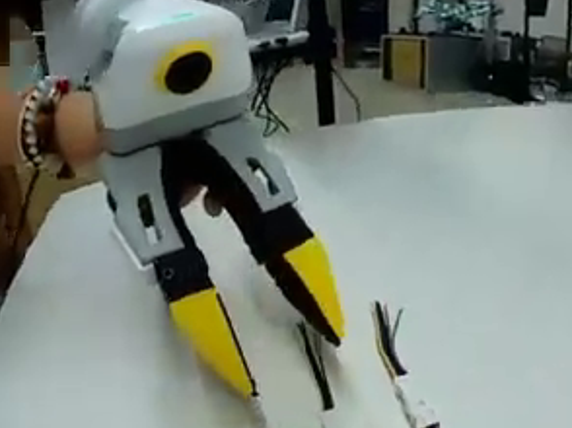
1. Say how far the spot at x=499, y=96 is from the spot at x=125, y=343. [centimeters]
around 488.4 cm
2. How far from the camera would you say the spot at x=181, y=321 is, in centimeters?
around 17.1 cm
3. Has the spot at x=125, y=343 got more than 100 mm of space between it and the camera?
yes
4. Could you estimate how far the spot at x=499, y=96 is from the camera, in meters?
around 4.170 m
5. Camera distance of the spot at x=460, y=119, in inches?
around 25.7 in
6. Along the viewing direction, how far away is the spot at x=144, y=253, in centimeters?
around 18.2 cm
